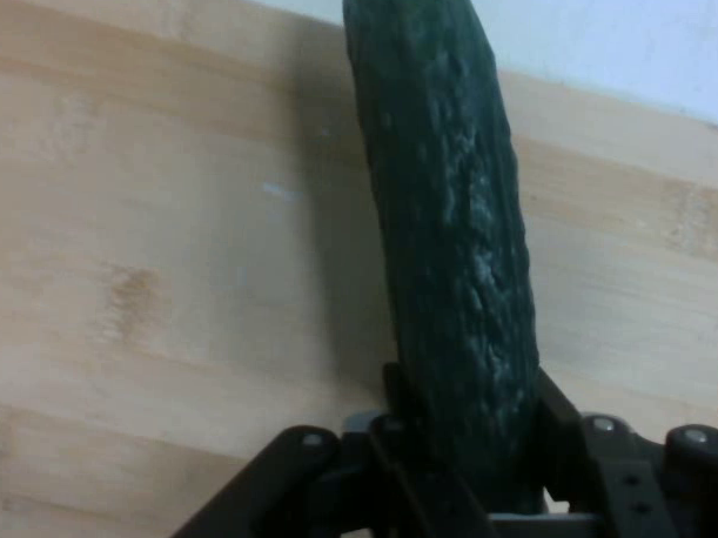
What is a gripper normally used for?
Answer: It is used to grasp and move objects.
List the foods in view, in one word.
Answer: Cucumber
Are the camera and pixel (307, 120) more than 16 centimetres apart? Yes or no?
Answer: yes
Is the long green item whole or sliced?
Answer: Whole, not sliced
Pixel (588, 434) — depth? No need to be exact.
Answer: The range from the camera to pixel (588, 434) is 13 centimetres.
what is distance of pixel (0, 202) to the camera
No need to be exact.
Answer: Seen from the camera, pixel (0, 202) lies at a depth of 21 centimetres.
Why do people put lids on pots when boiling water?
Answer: A lid traps heat so the water boils faster.
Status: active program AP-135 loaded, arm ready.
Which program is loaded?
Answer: AP-135
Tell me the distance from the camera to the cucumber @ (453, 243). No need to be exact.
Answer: From the lens, the cucumber @ (453, 243) is about 14 centimetres away.
